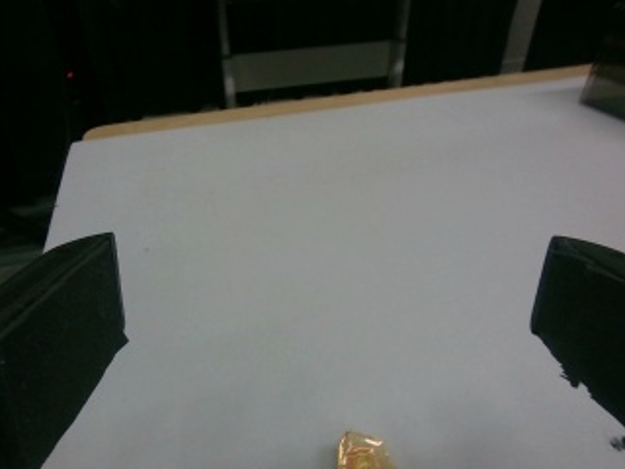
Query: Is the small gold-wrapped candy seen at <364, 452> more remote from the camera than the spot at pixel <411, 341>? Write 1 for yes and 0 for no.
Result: 0
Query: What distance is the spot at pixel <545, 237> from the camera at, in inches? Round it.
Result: Roughly 11 in
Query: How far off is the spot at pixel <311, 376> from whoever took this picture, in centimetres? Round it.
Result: Roughly 20 cm
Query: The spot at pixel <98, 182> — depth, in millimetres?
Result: Roughly 351 mm
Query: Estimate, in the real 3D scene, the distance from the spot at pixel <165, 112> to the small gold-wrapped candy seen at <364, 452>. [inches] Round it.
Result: Roughly 67 in
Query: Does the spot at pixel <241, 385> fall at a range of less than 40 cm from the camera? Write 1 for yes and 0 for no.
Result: 1
